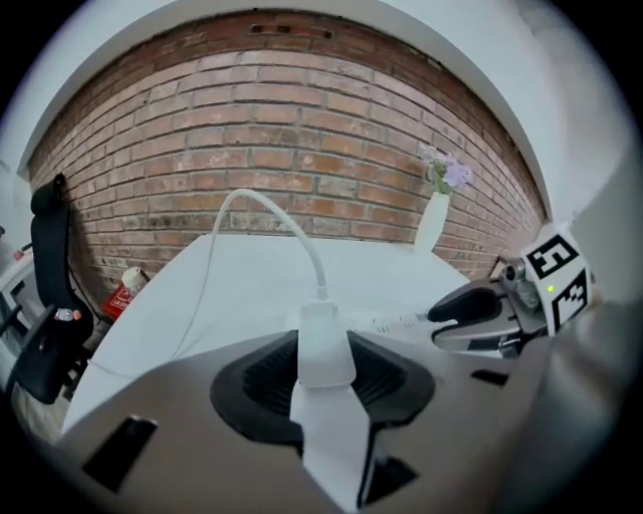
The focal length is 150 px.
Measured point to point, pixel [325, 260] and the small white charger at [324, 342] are 0.269 m apart.
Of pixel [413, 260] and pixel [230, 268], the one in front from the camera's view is pixel [230, 268].
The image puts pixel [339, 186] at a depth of 0.407 m.
